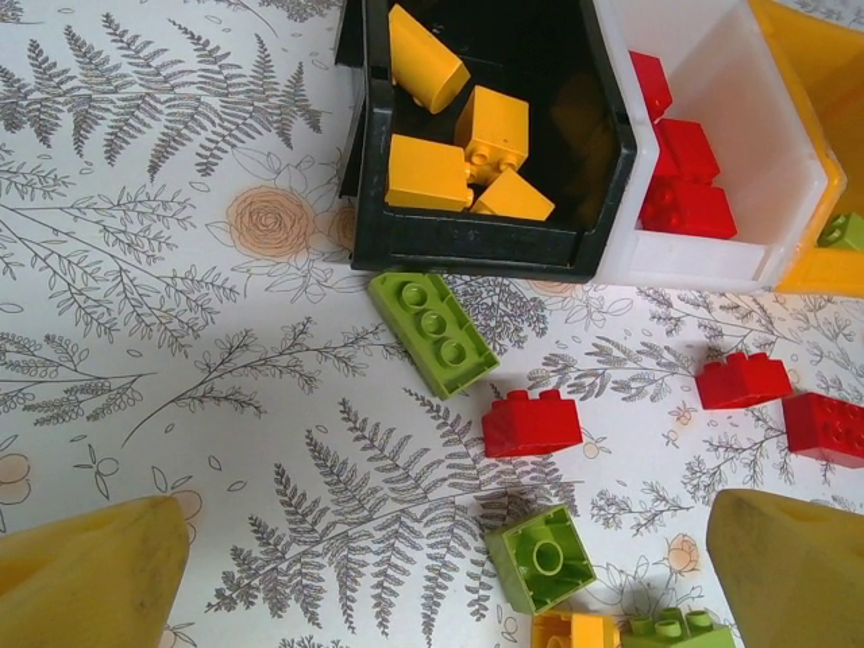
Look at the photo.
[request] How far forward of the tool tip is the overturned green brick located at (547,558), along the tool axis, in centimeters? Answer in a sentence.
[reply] The axial distance from the jaws to the overturned green brick located at (547,558) is 8.0 centimeters.
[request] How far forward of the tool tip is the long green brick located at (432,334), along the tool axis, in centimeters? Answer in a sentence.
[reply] Measured along the approach axis, the fingertips are short of the long green brick located at (432,334) by 14.9 centimeters.
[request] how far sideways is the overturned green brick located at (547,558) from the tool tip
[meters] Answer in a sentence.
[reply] To be in line with the overturned green brick located at (547,558), the fingertips should slide 0.043 meters right.
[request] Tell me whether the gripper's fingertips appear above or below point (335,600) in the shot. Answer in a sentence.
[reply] In the shot, the gripper's fingertips are above point (335,600).
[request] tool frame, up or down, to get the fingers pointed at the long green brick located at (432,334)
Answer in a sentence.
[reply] In the gripper frame, pointing straight at the long green brick located at (432,334) requires the gripper to move down.
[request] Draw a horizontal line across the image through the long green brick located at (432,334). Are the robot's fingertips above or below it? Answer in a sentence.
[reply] In the image, the robot's fingertips are below the long green brick located at (432,334).
